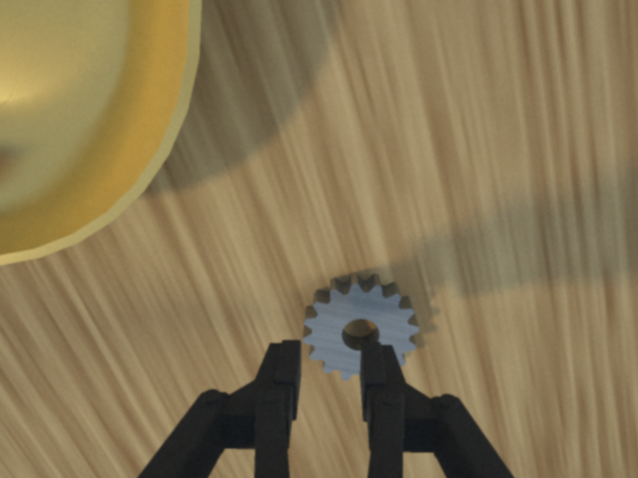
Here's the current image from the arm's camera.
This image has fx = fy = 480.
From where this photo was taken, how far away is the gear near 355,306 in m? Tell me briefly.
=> Looking through the camera, the gear near 355,306 is about 0.176 meters away.
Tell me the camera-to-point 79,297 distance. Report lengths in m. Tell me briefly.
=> Looking through the camera, point 79,297 is about 0.188 meters away.
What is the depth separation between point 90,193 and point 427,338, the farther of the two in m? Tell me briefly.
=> Compared with point 90,193, point 427,338 is farther from the lens by 0.046 meters.
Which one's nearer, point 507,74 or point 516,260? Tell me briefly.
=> Of point 516,260 and point 507,74, the one nearer the lens is point 507,74.
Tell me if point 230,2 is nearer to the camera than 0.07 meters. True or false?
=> false
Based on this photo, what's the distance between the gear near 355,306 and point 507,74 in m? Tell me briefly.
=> The 3D distance between the gear near 355,306 and point 507,74 comes to 0.094 meters.
